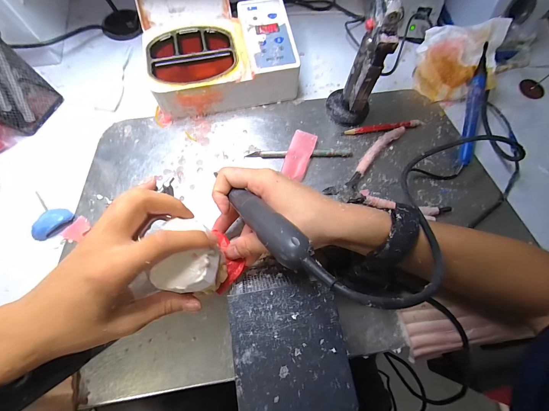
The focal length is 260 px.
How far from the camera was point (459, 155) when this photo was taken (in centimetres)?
34.5

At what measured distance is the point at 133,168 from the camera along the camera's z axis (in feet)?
1.069

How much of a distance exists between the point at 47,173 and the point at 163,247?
0.883 ft

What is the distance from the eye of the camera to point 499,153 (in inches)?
13.90

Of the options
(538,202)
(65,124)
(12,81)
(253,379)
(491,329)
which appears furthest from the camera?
(538,202)

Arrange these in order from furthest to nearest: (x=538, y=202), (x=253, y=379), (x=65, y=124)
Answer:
(x=538, y=202) > (x=65, y=124) > (x=253, y=379)

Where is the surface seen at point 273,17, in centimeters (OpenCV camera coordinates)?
(-0.2, -24.3, 33.3)

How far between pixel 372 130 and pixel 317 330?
274 millimetres

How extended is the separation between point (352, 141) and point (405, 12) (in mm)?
227

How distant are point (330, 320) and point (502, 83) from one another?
0.516 metres

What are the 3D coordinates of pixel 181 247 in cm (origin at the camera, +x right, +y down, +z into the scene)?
(-6.7, 3.0, 18.5)

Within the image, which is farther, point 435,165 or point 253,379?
point 435,165

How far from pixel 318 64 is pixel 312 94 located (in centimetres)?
6.2

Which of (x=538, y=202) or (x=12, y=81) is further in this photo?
(x=538, y=202)

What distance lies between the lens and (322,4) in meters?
0.444

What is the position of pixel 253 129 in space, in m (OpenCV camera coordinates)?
(-0.029, -0.104, 0.351)

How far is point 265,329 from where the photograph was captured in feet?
0.630

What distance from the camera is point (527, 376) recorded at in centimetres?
21.8

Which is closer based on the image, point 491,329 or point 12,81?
point 491,329

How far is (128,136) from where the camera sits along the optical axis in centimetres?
34.3

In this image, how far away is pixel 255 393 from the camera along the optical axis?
179mm

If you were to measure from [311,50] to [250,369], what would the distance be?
1.422 ft

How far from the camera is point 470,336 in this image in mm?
277
